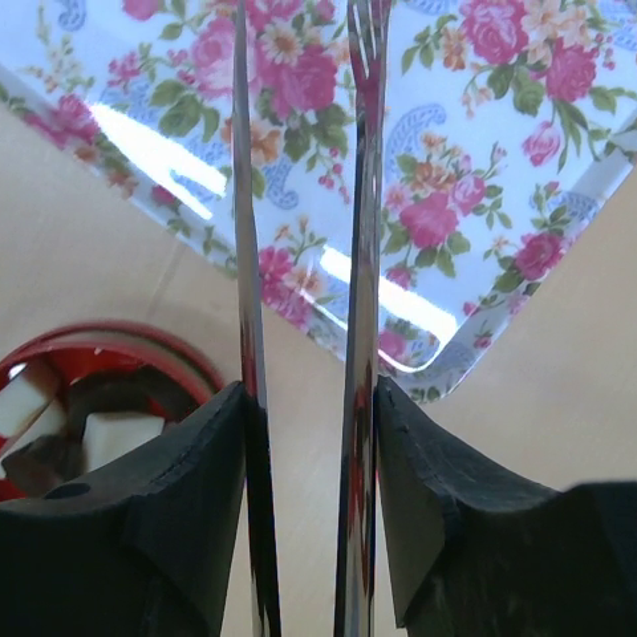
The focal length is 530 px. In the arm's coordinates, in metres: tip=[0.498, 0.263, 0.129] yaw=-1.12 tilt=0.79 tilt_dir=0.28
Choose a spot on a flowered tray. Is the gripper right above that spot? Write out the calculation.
Flowered tray: pixel (527, 105)
Going straight down, the gripper lands at: (285, 347)
Gap right in the picture ~ 0.108 m
Gap up in the picture ~ 0.106 m
Picture right, in the arm's axes = (cos(yaw), sin(yaw)) = (cos(-1.12), sin(-1.12)) = (0.436, -0.900)
Picture up, in the arm's axes = (-sin(yaw), cos(yaw)) = (0.900, 0.436)
Move = gap right * picture right + gap up * picture up = 0.108 * (0.436, -0.900) + 0.106 * (0.900, 0.436) = (0.142, -0.051) m
New position = tip + move = (0.498, 0.263) + (0.142, -0.051) = (0.640, 0.212) m
Length of the move = sqrt(0.142**2 + (-0.051)**2) = 0.151 m
Lined up (within 0.02 m)? 0.151 >= 0.02, so no
